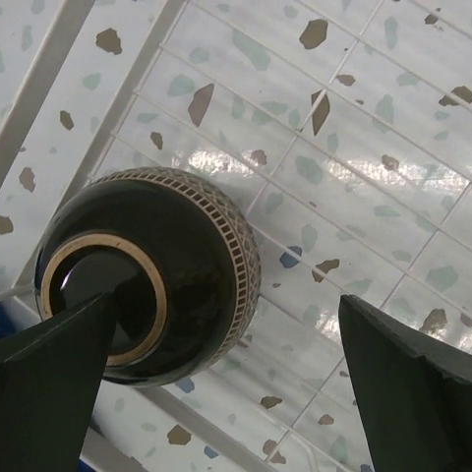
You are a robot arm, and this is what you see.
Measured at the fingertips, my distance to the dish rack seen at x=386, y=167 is 0.139 meters.
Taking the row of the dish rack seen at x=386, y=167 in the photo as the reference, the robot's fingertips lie below it.
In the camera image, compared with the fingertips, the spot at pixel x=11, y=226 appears higher.
